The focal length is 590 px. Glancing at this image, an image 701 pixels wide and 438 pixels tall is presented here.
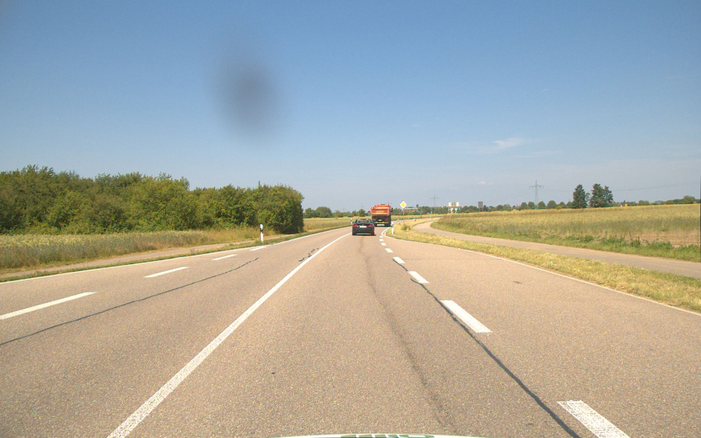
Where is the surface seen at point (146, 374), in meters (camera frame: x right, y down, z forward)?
(-2.03, 1.47, 5.70)

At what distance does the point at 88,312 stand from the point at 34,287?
13.8ft

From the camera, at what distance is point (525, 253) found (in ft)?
81.4

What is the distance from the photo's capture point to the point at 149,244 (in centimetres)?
3740

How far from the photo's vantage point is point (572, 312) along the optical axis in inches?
376

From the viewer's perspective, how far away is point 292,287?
1259 centimetres

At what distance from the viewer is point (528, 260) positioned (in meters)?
20.2

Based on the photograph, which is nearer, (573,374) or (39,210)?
(573,374)

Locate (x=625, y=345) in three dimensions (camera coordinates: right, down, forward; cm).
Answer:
(327, 151, 716)

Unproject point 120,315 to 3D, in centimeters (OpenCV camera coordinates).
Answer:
(-361, 147, 902)

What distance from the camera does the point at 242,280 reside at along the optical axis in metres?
14.2

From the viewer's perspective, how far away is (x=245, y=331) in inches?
307

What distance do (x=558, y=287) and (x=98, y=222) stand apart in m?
47.3

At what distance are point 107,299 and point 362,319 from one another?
5020mm

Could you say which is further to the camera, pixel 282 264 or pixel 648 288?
pixel 282 264

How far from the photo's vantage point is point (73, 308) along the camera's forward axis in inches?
382

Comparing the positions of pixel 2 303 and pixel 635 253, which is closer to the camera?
pixel 2 303

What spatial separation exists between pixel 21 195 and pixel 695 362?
6116 cm

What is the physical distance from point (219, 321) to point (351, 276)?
22.5 feet

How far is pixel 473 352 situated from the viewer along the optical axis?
6.83 meters

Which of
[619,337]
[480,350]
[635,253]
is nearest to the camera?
[480,350]

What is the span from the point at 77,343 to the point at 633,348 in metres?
6.62

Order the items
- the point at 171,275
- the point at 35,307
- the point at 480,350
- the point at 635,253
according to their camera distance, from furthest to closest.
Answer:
the point at 635,253, the point at 171,275, the point at 35,307, the point at 480,350
